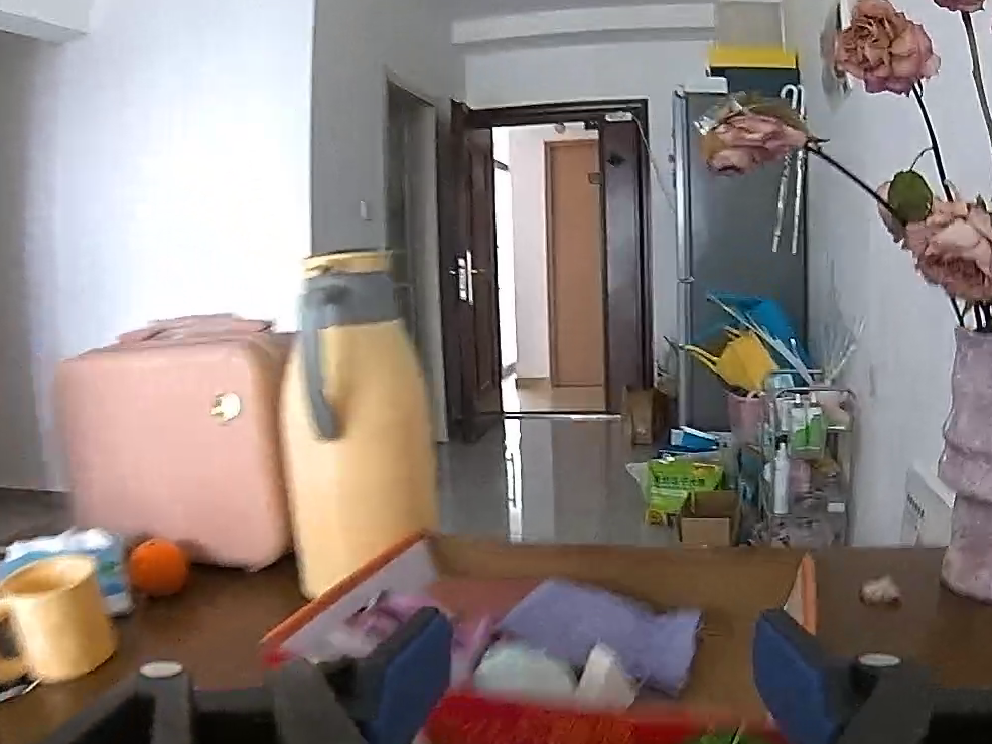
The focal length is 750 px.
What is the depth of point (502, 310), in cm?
530.1
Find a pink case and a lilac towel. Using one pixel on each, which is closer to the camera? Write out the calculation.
Pink case: pixel (168, 417), depth ≈ 66.7 cm
Lilac towel: pixel (565, 617), depth ≈ 53.9 cm
Compare the depths: 53.9 < 66.7
Answer: lilac towel
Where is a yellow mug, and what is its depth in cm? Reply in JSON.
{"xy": [50, 603], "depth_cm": 46.7}
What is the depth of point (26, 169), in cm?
283.9
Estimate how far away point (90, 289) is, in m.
2.94
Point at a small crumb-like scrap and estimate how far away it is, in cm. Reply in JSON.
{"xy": [879, 590], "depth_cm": 64.2}
